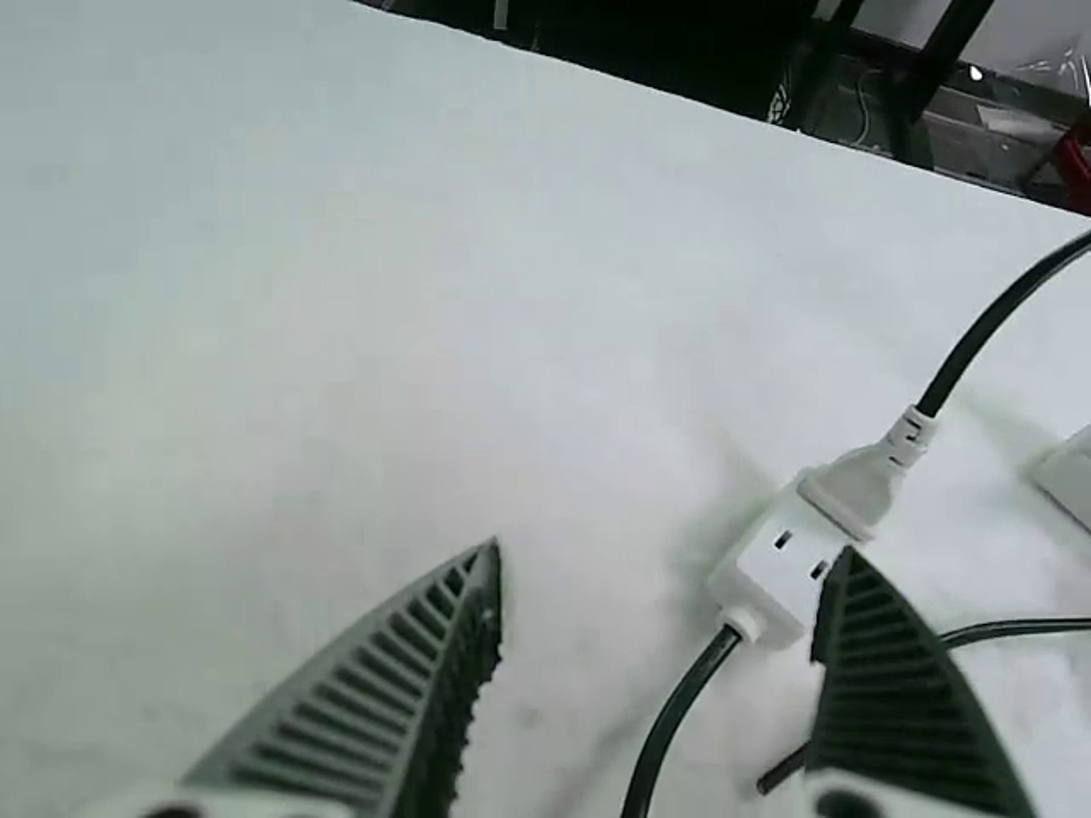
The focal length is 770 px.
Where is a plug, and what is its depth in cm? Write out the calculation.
Location: (767, 580)
Edges: (735, 627), (831, 520)
Span in the image = √((831 - 735)² + (627 - 520)²) = 144 px
Actual span ≈ 3.7 cm
Depth = focal length × actual span / span in the image = 770 × 3.7 / 144 = 19.8 cm
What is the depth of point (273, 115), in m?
0.254
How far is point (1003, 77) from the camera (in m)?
1.555
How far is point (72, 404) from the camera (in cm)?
19.6
